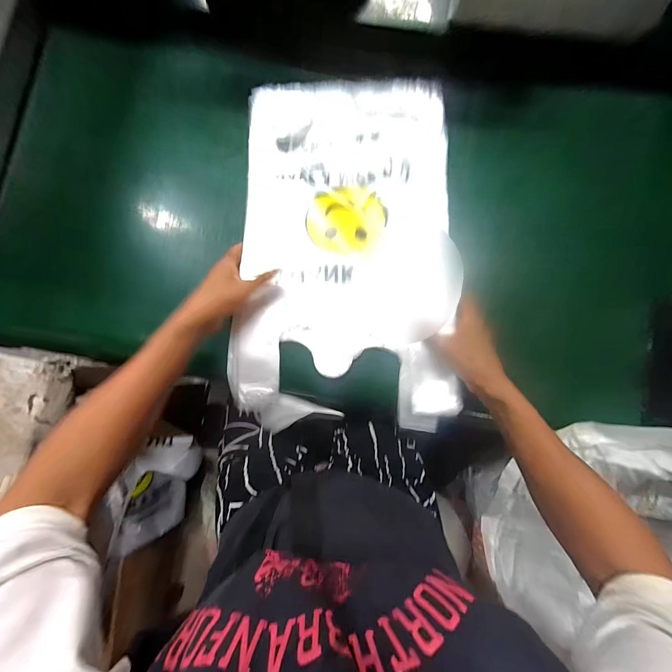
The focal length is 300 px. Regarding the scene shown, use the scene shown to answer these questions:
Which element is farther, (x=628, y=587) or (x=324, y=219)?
(x=324, y=219)

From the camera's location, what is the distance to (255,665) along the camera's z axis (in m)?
0.187

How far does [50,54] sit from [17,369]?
1.661 ft

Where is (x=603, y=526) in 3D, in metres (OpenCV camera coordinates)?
(0.243, 0.173, 0.273)

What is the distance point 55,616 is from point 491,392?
15.61 inches

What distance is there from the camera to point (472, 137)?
1.524 ft

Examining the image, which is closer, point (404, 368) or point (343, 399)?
point (404, 368)

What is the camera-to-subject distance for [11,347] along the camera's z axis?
0.545 meters

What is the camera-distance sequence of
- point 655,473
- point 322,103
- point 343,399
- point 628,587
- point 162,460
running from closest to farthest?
point 628,587 → point 655,473 → point 322,103 → point 343,399 → point 162,460

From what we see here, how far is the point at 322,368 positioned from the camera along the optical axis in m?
0.422

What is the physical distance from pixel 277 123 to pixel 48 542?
21.48 inches

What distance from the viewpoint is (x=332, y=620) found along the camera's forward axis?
0.206 metres

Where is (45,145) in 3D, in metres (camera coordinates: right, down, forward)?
(-0.483, -0.317, 0.498)

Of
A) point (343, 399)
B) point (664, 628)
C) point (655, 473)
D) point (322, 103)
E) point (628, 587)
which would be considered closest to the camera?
point (664, 628)

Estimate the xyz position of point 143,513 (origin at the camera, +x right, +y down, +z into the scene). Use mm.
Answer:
(-468, 432, 730)

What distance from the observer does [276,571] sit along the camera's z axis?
0.255 metres

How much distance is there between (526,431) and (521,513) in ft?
0.759

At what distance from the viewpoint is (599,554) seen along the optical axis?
0.905ft

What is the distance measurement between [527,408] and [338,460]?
12.68 inches

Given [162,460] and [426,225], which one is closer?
[426,225]

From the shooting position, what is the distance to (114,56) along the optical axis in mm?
555

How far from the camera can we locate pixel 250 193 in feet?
1.497

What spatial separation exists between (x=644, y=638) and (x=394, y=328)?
0.336 m
